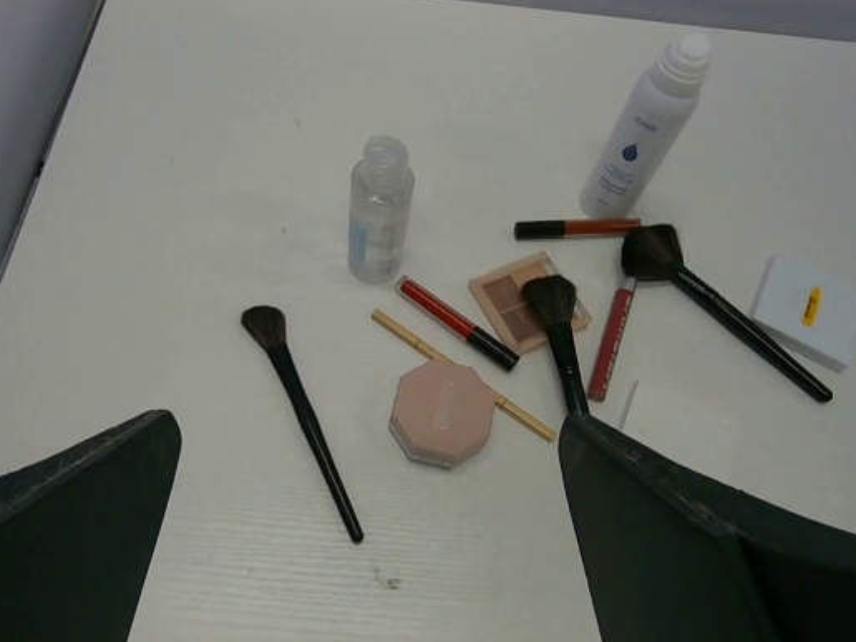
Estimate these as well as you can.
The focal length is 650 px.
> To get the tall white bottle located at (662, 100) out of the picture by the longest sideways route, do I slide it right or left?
left
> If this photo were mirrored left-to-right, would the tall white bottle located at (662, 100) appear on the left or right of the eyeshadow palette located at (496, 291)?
left
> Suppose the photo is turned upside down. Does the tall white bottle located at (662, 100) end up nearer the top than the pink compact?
no
